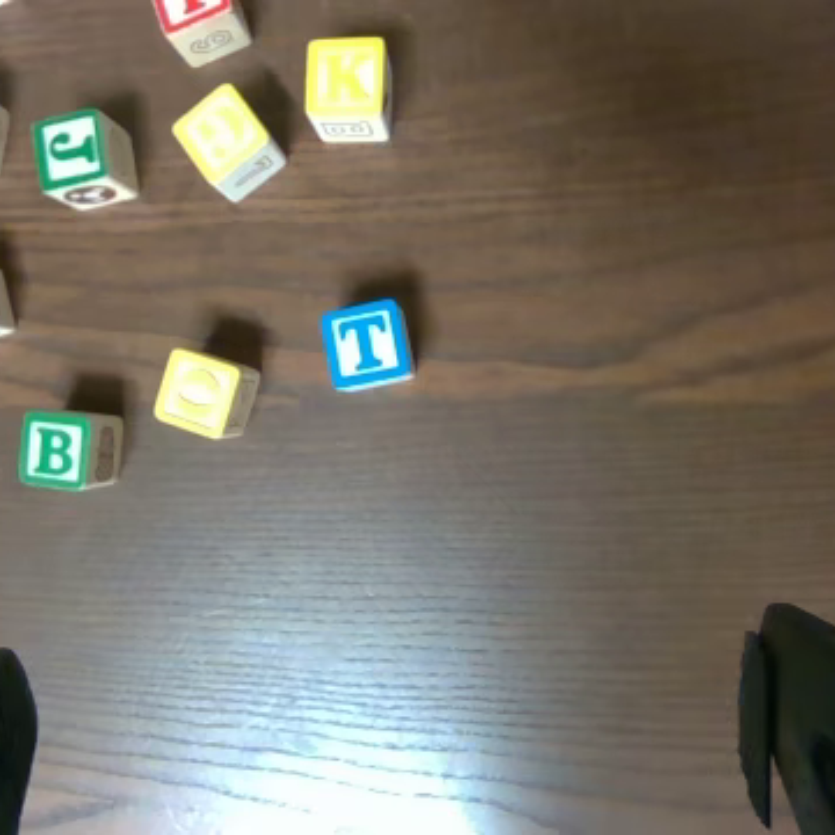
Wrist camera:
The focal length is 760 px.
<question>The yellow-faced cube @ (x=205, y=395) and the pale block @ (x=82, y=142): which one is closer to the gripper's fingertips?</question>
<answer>yellow-faced cube</answer>
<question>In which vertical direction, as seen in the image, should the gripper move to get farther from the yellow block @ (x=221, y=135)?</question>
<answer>down</answer>
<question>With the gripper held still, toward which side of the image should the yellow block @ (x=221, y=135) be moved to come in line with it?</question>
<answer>right</answer>
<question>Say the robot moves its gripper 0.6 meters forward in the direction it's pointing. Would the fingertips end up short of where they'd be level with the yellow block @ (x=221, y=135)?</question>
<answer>no</answer>
